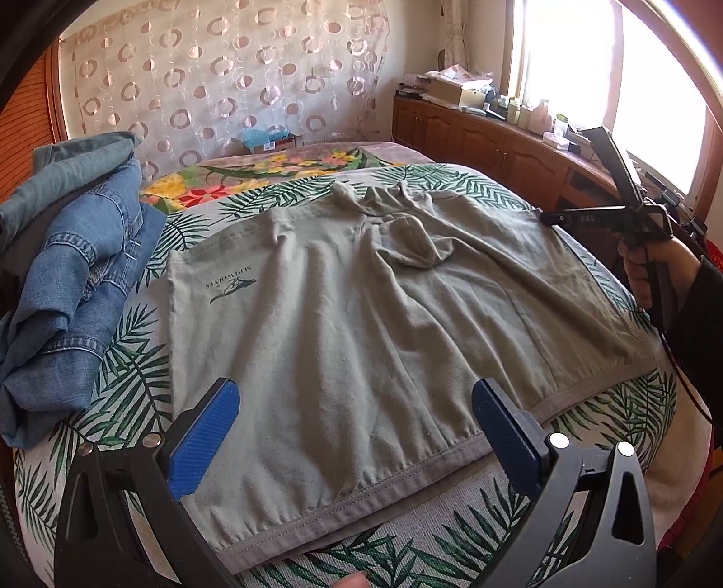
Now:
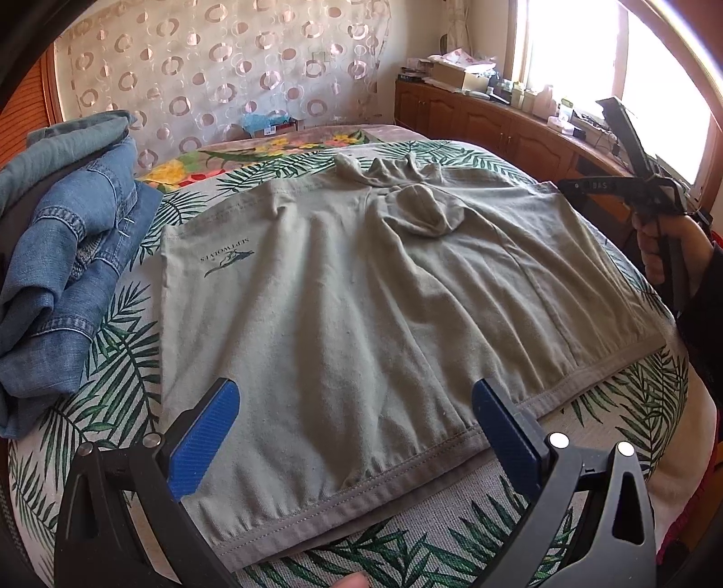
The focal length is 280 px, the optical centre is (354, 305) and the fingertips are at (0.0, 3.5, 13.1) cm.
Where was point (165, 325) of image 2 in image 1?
[174, 348]
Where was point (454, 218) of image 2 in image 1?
[444, 249]
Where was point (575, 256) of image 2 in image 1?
[560, 284]
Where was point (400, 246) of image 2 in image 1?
[392, 278]
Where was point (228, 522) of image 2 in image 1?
[237, 528]
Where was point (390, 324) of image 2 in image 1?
[381, 352]
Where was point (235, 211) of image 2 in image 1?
[237, 239]
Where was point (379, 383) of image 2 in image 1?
[371, 405]
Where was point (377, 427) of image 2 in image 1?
[369, 444]
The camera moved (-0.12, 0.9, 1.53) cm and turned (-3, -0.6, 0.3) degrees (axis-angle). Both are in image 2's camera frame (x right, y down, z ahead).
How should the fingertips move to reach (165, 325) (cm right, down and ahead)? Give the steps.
Same point in image 1: (174, 348)
Lens distortion: too large to triangulate
Estimated depth ≈ 14.6 cm
Right of the camera ≈ -11.8 cm
Down from the camera ≈ 1.3 cm
Offset = (right, down, depth) - fingertips = (-11.8, 1.3, 14.6) - (0.0, 3.5, 13.1) = (-11.8, -2.2, 1.5) cm
Between the fingers? no
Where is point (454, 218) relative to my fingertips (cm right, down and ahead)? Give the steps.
Same point in image 1: (444, 249)
Lens distortion: too large to triangulate
Estimated depth ≈ 20.2 cm
Right of the camera ≈ 7.9 cm
Down from the camera ≈ -6.8 cm
Offset = (right, down, depth) - fingertips = (7.9, -6.8, 20.2) - (0.0, 3.5, 13.1) = (7.9, -10.3, 7.1) cm
Between the fingers? no
